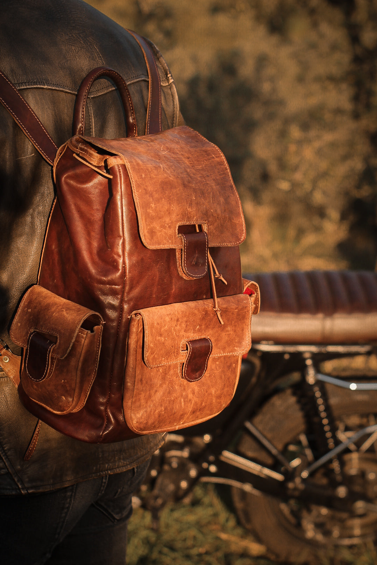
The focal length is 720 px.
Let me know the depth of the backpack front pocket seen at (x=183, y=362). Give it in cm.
89.8 cm.

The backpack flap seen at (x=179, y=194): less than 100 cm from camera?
Yes.

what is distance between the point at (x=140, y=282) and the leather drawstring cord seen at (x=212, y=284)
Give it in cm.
10.5 cm.

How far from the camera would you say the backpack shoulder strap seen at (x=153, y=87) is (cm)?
95.4 cm.

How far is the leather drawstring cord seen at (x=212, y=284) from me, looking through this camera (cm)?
90.1 cm.

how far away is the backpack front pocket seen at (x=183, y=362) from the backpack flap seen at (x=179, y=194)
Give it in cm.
21.0 cm.

